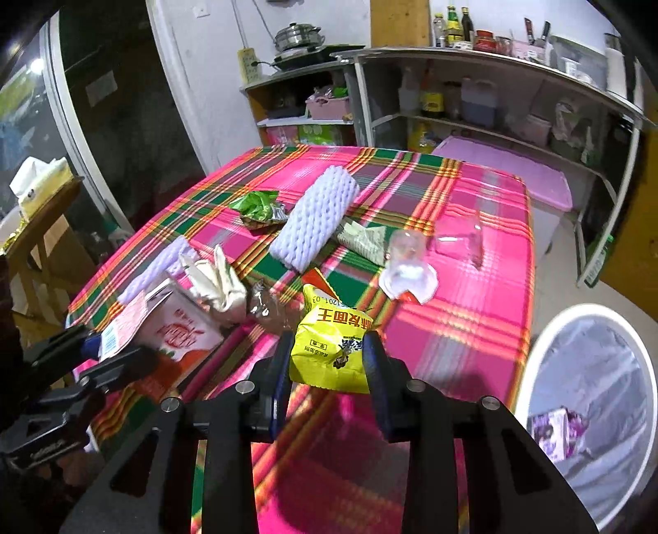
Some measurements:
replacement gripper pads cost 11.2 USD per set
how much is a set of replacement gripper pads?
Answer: A set costs 11.2 USD.
What's the camera depth reading for point (x=242, y=82)? Measure in cm. Answer in a sentence.
Answer: The camera is 103.5 cm from point (x=242, y=82).
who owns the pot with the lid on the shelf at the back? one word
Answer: Unknown
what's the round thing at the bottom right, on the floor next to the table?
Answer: It's a white trash bin with a plastic liner.
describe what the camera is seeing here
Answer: A gripper is facing a table with a bright plaid cloth, littered with wrappers, clear plastic pieces and folded cloths, with metal shelves behind it and a lined bin to the right.
dist point (x=306, y=353) to point (x=360, y=483)? Measure in cm. Tell me briefly.
Answer: Roughly 8.6 cm in a straight line.
How far does the table @ (x=472, y=328) sit from the snack packet @ (x=331, y=349)? Measure in cm. Tell me briefly.
Answer: Close to 11.1 cm.
How much distance separates the camera from the table @ (x=472, y=328)? Measure in cm. Tell me briefly.
Answer: 15.5 cm from the camera.
